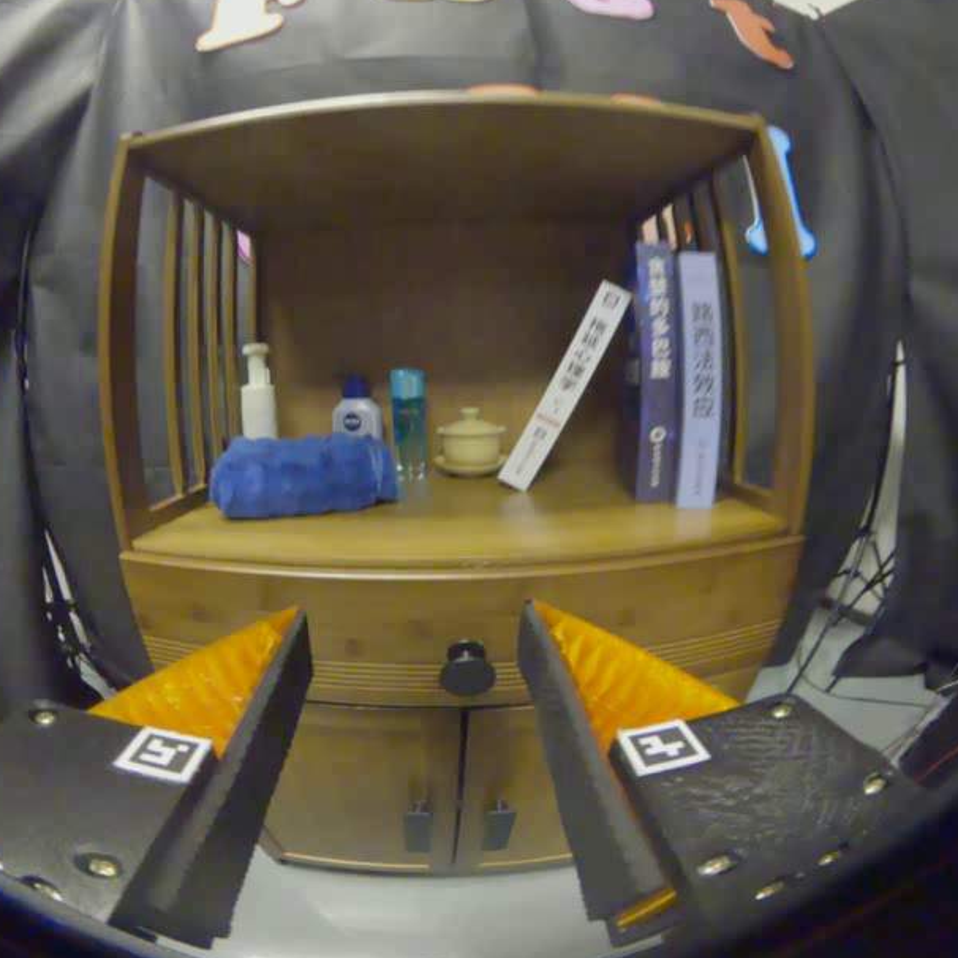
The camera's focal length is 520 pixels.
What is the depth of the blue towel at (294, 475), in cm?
47.2
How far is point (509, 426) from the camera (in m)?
0.67
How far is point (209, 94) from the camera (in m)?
0.68
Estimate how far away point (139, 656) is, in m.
0.70
